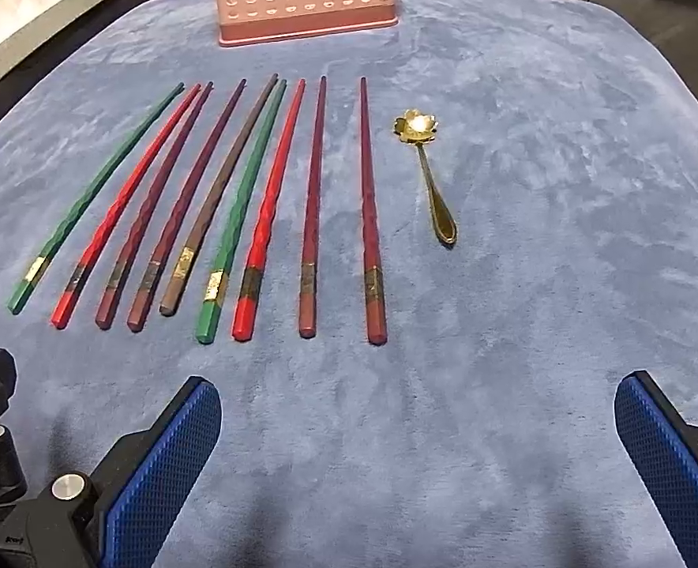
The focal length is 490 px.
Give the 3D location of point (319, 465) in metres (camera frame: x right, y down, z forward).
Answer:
(-0.013, 0.070, 0.181)

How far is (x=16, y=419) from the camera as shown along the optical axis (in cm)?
19.4

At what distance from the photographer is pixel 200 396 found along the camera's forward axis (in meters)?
0.11

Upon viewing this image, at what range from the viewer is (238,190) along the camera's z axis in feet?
0.92

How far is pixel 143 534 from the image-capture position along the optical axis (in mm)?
76

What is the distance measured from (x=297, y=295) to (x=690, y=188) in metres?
0.27

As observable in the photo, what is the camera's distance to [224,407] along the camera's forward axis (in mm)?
199

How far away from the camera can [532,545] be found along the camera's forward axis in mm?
152

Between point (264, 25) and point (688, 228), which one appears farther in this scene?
point (264, 25)

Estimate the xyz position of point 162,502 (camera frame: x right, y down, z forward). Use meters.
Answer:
(-0.038, 0.043, 0.086)

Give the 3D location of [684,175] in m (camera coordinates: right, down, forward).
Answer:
(0.232, -0.073, 0.277)

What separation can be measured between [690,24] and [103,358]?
3.361ft

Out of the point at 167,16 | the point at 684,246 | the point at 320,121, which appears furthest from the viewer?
the point at 167,16

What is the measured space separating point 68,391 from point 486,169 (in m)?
0.27

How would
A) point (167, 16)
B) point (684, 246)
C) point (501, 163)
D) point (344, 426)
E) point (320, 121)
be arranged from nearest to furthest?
point (344, 426) → point (684, 246) → point (501, 163) → point (320, 121) → point (167, 16)

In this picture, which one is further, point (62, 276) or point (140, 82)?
point (140, 82)

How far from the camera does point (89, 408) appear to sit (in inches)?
7.84

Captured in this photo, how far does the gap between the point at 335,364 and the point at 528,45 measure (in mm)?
378

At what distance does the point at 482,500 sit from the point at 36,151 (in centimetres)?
40.5

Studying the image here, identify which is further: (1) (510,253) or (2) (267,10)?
(2) (267,10)

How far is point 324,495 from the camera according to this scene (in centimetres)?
17.3

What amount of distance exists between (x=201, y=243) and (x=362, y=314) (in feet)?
0.32

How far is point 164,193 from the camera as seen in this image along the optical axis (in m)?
0.29
